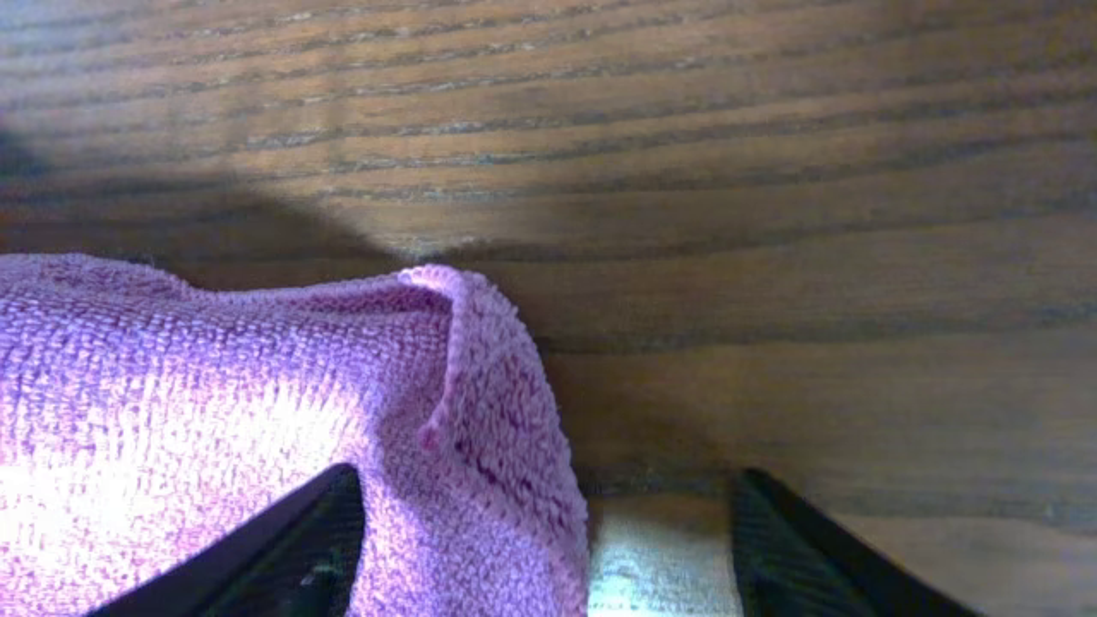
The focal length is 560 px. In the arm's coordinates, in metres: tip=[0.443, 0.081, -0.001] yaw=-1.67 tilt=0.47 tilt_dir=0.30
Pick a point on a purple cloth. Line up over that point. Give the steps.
Purple cloth: pixel (192, 395)
Spot straight below the gripper: (542, 510)
Offset right in the picture ≈ -0.060 m
Offset up in the picture ≈ 0.019 m
Picture right, in the arm's axes = (cos(yaw), sin(yaw)) = (cos(-1.67), sin(-1.67)) = (-0.099, -0.995)
Picture up, in the arm's axes = (-sin(yaw), cos(yaw)) = (0.995, -0.099)
Move = offset right * picture right + offset up * picture up = -0.060 * (-0.099, -0.995) + 0.019 * (0.995, -0.099) = (0.025, 0.058) m
Target = tip + move = (0.443, 0.081) + (0.025, 0.058) = (0.468, 0.139) m
Length of the move = sqrt(0.025^2 + 0.058^2) = 0.063 m
Lined up before moving (within 0.02 m)? 0.063 >= 0.02, so no
